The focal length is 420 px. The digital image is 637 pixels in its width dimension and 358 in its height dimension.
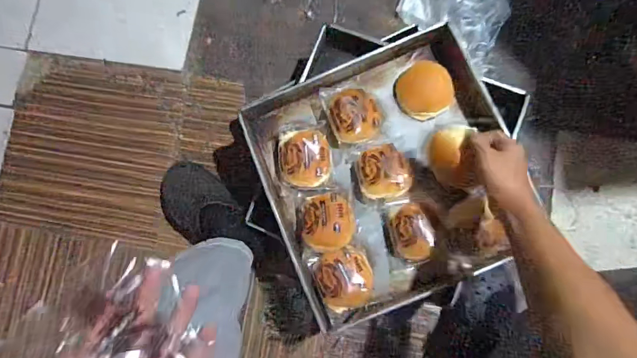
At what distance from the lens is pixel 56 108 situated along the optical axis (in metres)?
0.987

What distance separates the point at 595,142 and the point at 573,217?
16.1cm

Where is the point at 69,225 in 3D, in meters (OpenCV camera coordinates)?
(-0.565, 0.106, 0.950)

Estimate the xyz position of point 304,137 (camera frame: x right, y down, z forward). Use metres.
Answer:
(-0.024, -0.072, 0.738)

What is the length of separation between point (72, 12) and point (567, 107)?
4.148 feet

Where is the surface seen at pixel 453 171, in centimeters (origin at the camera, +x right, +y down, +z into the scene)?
(20.9, -1.1, 64.7)

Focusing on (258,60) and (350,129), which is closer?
(350,129)

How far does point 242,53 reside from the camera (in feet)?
3.186

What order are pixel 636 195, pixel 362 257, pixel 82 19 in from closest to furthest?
pixel 362 257, pixel 636 195, pixel 82 19

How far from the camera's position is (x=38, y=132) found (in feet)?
3.206

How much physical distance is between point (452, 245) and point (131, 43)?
1051 millimetres

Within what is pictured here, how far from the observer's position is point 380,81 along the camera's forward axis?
78.8 cm

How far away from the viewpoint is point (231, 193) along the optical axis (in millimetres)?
950

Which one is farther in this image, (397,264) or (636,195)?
(636,195)

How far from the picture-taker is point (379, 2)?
95.8cm

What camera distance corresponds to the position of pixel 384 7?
95.7cm

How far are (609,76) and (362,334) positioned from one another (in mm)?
714

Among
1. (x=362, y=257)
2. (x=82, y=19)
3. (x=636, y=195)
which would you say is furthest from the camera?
(x=82, y=19)

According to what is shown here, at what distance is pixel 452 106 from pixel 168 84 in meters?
0.627

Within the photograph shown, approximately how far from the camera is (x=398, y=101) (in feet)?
2.586

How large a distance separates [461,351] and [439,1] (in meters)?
0.728

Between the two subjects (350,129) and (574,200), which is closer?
(350,129)

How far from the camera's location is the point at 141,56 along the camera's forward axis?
4.077ft
